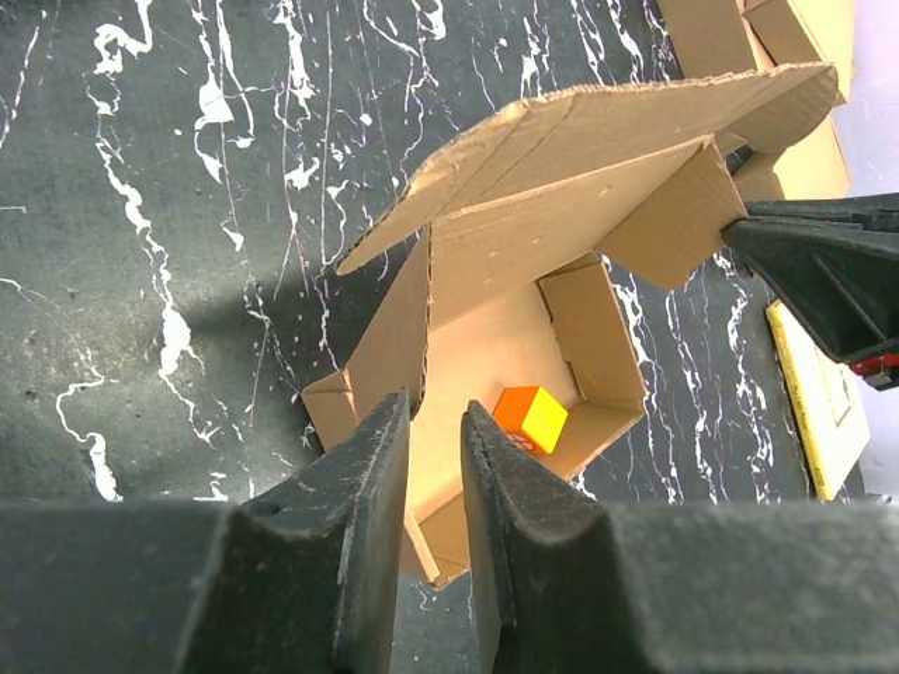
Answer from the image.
### Along the gripper's pointing direction, would the small orange cube lie beyond a 0.18 m advance?
No.

### Where does the small orange cube sit laterally compared with the fingertips? Roughly is fine. Tell me briefly.
Maybe 0.05 m to the right.

